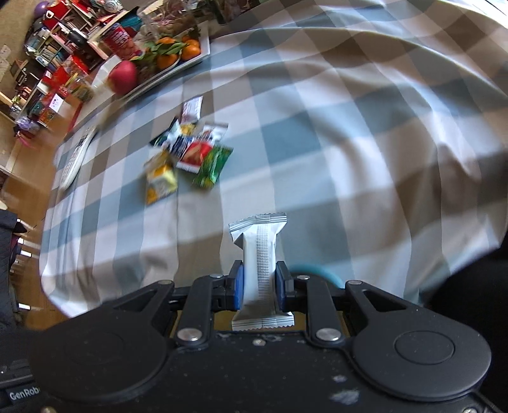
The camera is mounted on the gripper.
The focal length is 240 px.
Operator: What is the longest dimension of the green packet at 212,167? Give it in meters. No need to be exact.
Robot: 0.06 meters
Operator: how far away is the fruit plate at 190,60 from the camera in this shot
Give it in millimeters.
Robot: 396 millimeters
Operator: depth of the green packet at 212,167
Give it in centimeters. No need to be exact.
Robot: 28 centimeters
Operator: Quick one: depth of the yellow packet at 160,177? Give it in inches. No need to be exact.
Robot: 12 inches
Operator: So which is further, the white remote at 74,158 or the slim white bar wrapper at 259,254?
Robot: the white remote
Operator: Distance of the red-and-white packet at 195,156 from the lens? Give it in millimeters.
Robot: 298 millimeters
